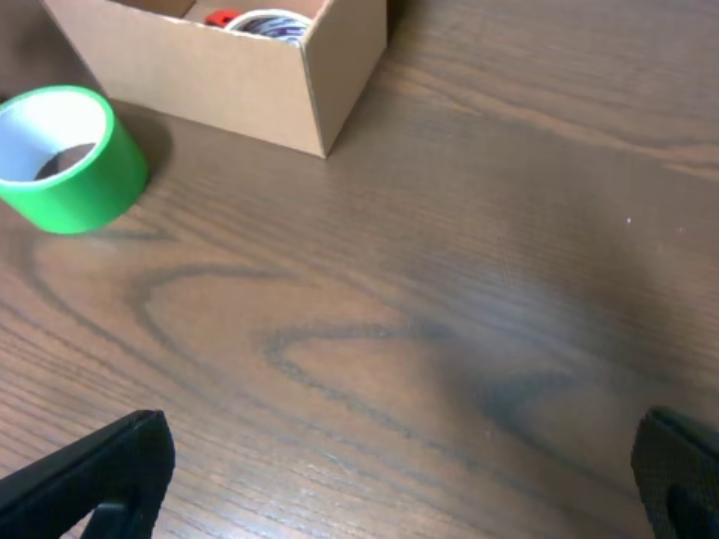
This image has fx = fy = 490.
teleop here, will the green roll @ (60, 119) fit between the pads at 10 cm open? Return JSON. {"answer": true}
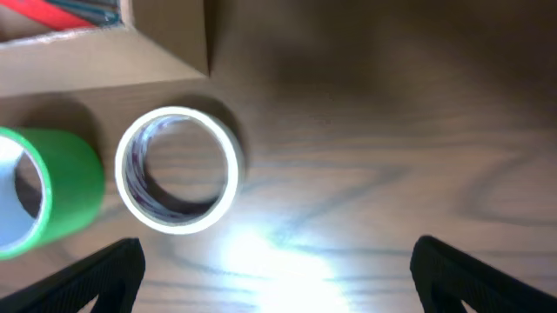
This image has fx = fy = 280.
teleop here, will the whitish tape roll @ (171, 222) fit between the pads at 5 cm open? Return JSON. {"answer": false}
